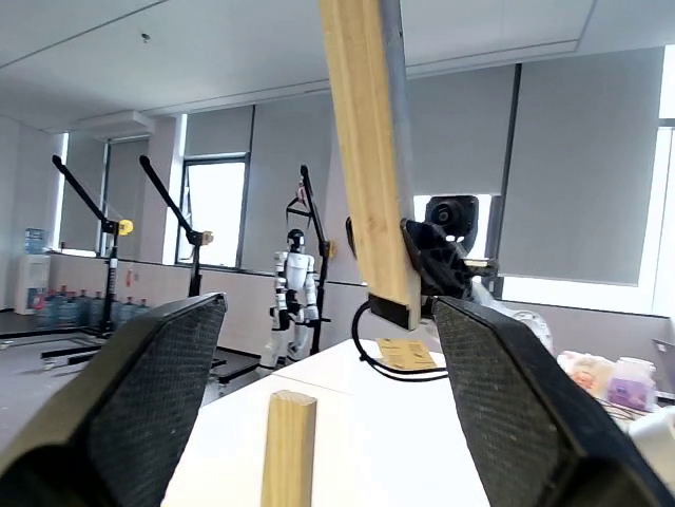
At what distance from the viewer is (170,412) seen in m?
0.071

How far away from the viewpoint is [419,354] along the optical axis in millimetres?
1166

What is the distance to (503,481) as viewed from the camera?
0.217 ft

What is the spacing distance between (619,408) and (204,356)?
1.201 meters

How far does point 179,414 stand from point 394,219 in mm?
162

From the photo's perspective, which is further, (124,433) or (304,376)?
(304,376)

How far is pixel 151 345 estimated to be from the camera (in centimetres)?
6.5

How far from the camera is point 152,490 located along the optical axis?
6.8cm

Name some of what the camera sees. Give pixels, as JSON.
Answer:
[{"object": "held leg", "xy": [363, 160]}]

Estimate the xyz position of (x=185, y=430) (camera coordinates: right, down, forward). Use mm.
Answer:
(-38, 38, 80)

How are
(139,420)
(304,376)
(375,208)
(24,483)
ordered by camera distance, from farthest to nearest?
(304,376)
(375,208)
(139,420)
(24,483)

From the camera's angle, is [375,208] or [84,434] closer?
[84,434]

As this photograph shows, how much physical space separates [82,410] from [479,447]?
0.077 metres

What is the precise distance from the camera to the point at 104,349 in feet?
0.209

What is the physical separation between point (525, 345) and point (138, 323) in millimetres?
81

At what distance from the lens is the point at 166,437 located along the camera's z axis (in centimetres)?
7.1

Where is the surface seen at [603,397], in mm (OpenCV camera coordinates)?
(783, 356, 941)

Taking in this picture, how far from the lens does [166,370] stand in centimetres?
6.9
